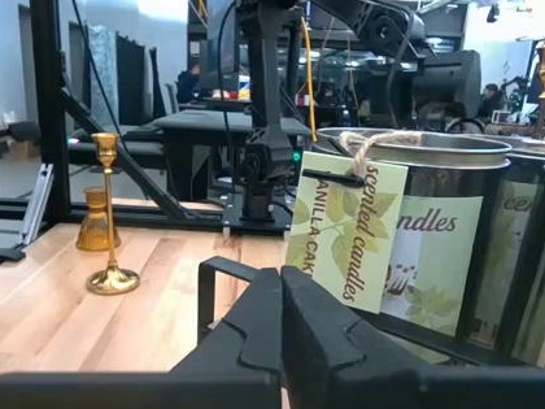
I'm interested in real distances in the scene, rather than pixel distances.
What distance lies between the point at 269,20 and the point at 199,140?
0.56 metres

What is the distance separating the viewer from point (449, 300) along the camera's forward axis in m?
0.16

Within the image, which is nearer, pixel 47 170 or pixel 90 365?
pixel 90 365

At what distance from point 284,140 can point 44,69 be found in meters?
0.41

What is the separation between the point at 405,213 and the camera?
146 millimetres

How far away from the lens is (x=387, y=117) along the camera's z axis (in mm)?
570

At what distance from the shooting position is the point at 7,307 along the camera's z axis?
458 millimetres

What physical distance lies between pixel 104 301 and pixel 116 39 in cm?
504.6

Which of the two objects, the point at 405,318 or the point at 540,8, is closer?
the point at 405,318

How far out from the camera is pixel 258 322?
7.3 cm

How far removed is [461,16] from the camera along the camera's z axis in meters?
5.09

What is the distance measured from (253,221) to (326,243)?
0.62 meters

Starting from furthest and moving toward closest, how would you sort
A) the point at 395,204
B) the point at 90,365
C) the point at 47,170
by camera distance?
the point at 47,170 → the point at 90,365 → the point at 395,204

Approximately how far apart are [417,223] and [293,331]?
79 millimetres

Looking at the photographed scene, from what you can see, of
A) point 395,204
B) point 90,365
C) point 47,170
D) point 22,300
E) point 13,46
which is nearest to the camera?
point 395,204

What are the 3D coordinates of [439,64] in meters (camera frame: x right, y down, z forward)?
(0.200, -0.169, 0.526)

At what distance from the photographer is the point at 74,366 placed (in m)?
0.37

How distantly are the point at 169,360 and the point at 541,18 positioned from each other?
5965 mm

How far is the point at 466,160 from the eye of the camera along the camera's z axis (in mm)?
145

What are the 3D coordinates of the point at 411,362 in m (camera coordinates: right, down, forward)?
(0.020, 0.023, 0.063)

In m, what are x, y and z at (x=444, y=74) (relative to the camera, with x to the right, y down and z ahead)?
(0.203, -0.154, 0.518)

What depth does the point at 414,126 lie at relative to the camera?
0.56m

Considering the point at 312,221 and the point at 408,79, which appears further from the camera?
the point at 408,79
